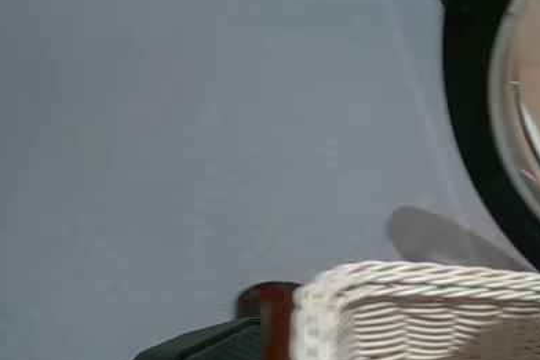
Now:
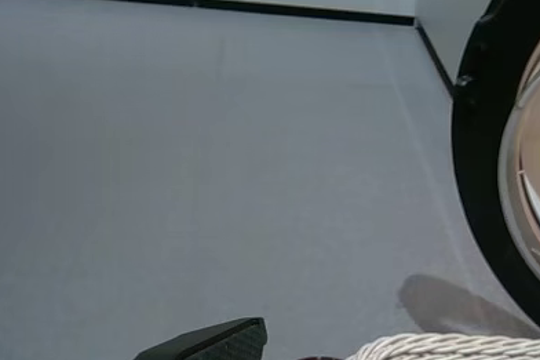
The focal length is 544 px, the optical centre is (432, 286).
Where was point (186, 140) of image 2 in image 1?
[159, 55]
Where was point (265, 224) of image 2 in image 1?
[244, 148]
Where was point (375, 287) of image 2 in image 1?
[360, 218]
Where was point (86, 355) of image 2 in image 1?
[52, 282]
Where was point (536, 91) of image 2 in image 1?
out of view
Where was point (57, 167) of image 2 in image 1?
[16, 80]
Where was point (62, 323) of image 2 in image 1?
[26, 248]
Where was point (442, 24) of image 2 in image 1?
out of view
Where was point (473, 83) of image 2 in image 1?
out of view
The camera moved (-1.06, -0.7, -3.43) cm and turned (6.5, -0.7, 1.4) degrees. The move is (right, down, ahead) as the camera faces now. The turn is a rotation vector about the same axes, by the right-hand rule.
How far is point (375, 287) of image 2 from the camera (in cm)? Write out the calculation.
In image 1: (360, 218)
Lens distortion: small
Corrected for the turn = (360, 218) rotated by (-6.5, 0.7, -1.4) degrees = (366, 282)
Shift in x = 366 - 375 = -9 px, too small to triangulate
Depth by eye ≈ 85.2 cm
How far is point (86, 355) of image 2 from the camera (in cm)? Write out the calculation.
In image 1: (52, 282)
Lens distortion: too large to triangulate
Depth by eye ≈ 68.8 cm
